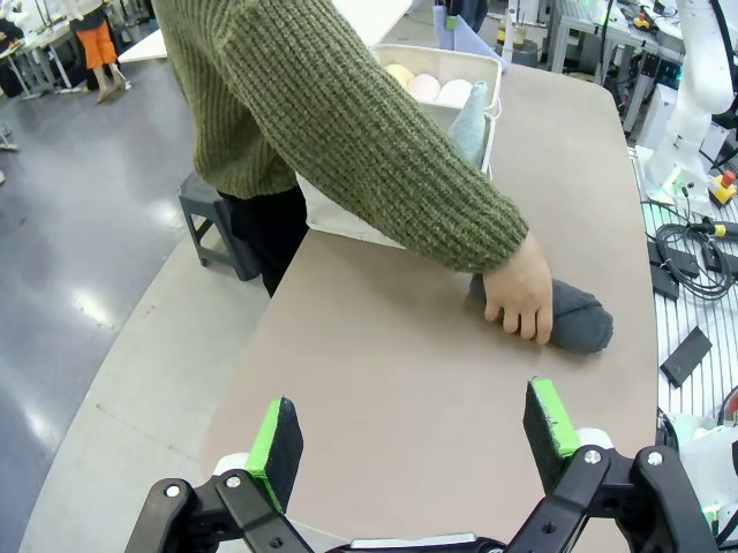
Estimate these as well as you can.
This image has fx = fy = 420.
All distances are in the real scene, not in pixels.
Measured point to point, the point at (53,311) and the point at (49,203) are 1.01 m apart.
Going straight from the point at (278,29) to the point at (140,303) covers 1.66 m.
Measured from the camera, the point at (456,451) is 0.48 m away.
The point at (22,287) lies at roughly 1.80 m from the camera.
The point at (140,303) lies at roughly 1.68 m from the camera.
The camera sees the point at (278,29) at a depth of 0.35 m.
